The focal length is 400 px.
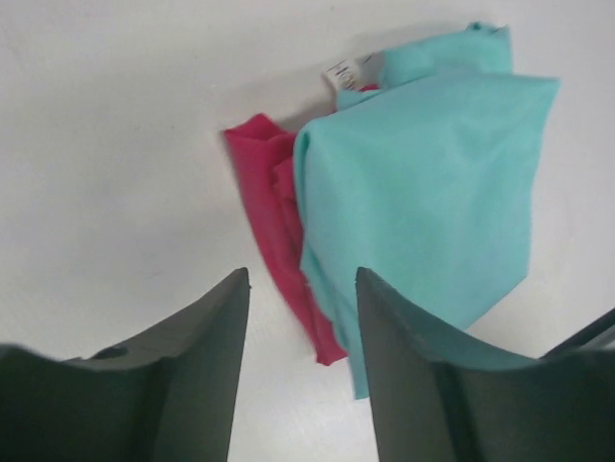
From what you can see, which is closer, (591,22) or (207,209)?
(207,209)

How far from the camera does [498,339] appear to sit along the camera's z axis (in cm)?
39.2

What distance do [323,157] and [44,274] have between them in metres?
0.21

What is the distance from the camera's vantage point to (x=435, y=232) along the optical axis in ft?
0.83

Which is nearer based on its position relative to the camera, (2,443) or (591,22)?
(2,443)

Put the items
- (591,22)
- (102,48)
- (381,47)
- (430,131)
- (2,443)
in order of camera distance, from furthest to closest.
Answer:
(591,22) > (381,47) > (102,48) > (430,131) > (2,443)

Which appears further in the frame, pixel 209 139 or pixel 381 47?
pixel 381 47

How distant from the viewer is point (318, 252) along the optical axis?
0.25 meters

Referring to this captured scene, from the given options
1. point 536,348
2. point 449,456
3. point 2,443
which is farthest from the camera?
point 536,348

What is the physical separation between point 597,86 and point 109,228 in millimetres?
449

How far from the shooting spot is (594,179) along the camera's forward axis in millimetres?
393

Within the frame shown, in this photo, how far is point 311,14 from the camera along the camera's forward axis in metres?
0.29

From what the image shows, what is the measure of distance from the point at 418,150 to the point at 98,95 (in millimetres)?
212

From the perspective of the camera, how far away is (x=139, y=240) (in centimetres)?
28.3

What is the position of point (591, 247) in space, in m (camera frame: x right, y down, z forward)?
(0.295, 0.017, 0.407)

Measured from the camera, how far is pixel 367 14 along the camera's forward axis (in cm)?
30.3

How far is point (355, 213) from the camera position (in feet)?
0.76

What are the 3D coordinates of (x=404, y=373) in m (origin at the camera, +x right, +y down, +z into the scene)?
(0.020, 0.029, 0.080)

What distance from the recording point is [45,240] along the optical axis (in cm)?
26.7

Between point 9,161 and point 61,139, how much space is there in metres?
0.04

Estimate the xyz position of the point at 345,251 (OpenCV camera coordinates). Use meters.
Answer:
(0.023, 0.012, 0.238)

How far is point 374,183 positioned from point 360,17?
154mm

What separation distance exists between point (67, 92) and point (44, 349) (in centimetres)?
18.0
